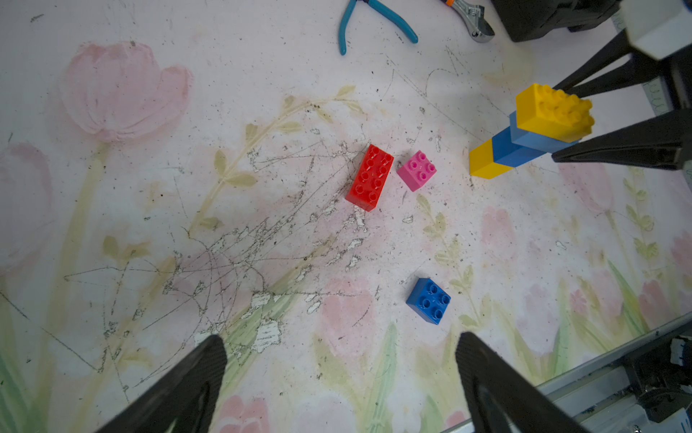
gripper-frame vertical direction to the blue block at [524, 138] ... up
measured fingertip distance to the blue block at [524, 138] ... 0.261 m
